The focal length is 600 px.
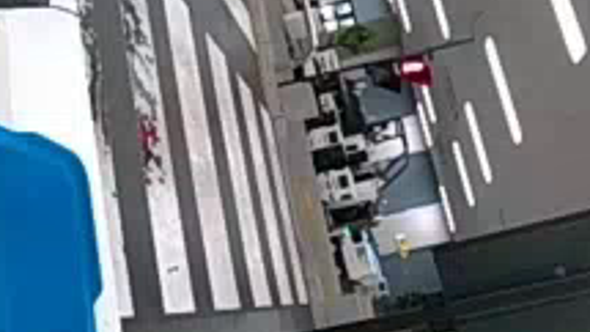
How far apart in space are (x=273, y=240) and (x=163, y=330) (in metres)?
2.889

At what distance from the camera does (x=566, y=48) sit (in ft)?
15.370

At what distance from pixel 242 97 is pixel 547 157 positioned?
2963 millimetres

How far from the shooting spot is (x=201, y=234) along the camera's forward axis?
3495 mm

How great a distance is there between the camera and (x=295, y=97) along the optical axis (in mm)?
7363

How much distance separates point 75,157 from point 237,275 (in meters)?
3.601

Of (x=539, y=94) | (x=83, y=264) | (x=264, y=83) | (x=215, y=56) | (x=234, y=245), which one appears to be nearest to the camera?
(x=83, y=264)

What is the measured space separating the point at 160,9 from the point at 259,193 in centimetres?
214.0

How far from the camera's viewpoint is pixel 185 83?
12.790ft

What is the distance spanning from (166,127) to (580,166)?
3.499 metres

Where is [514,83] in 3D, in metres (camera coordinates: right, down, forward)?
(2.252, -0.848, 6.249)

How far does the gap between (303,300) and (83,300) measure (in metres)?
5.964

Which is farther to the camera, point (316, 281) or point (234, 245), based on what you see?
point (316, 281)

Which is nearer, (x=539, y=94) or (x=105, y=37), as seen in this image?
(x=105, y=37)

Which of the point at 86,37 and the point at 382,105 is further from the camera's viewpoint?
the point at 382,105

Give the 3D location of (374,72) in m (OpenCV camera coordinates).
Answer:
(0.957, -1.134, 7.321)

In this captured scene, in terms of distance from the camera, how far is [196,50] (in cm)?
437.3

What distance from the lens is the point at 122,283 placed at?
2336 millimetres

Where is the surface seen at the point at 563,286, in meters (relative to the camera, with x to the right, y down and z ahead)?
(0.694, 0.313, 1.567)

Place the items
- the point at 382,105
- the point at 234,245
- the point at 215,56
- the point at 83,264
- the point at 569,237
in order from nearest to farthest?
the point at 83,264, the point at 569,237, the point at 234,245, the point at 215,56, the point at 382,105

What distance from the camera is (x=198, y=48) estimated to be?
4.449 m

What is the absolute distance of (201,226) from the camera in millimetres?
3533

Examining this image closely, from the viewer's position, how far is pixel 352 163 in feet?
28.473
